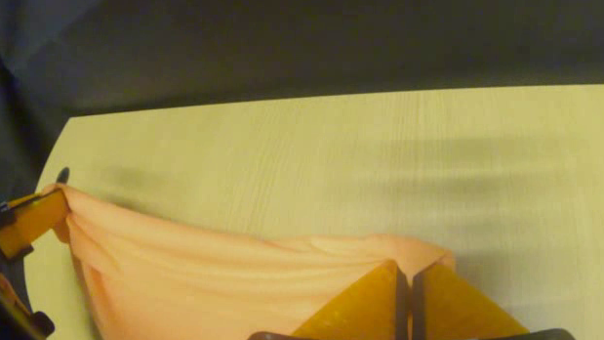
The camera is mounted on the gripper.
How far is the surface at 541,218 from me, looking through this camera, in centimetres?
20.7
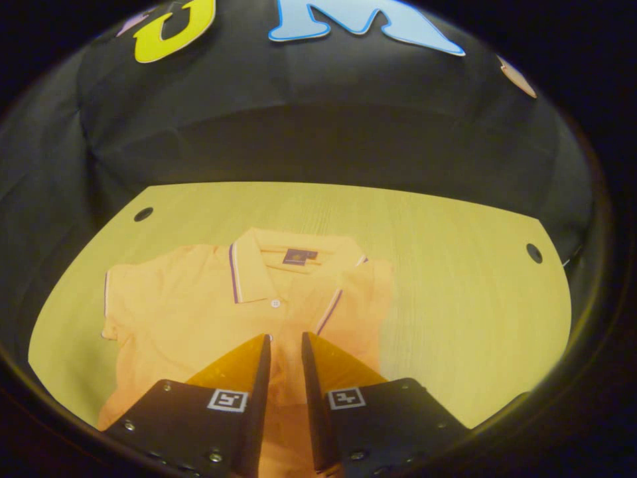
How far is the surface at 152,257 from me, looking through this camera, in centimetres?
27.6
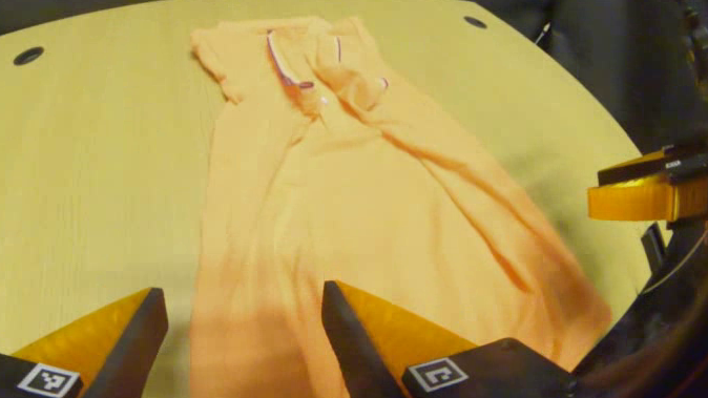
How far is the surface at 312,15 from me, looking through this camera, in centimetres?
50.6
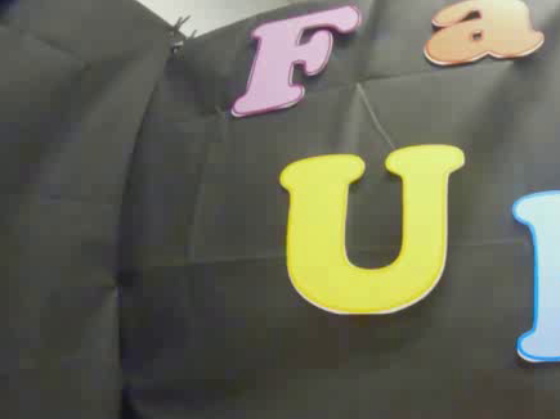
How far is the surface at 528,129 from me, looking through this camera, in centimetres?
73.8
